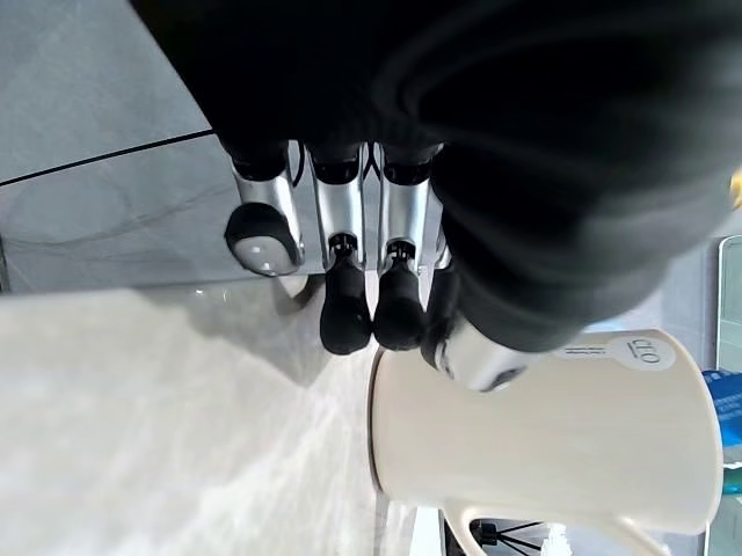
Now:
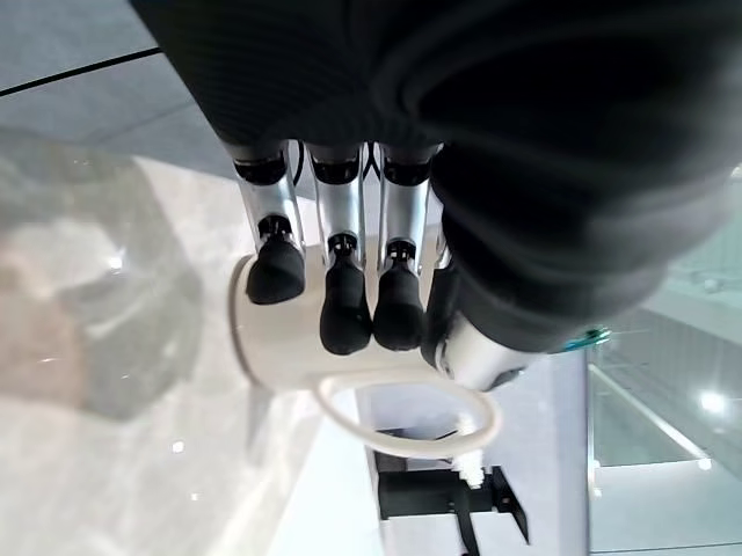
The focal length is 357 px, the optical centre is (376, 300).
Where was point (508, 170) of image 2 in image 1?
on the gripper
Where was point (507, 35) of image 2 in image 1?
on the gripper
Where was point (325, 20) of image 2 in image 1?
on the gripper
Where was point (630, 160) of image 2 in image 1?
on the gripper
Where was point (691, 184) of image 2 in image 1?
on the gripper
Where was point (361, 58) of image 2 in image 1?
on the gripper
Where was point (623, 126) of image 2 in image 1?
on the gripper
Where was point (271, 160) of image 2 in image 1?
on the gripper
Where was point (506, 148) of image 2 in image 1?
on the gripper
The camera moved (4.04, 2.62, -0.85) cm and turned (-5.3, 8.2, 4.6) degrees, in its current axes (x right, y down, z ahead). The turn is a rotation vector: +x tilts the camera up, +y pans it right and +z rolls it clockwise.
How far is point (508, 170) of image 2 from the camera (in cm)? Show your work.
In image 1: it moves with the camera, so can't triangulate
Estimated depth ≈ 5.5 cm
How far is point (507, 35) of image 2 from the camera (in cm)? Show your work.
In image 1: it moves with the camera, so can't triangulate
Estimated depth ≈ 3.8 cm
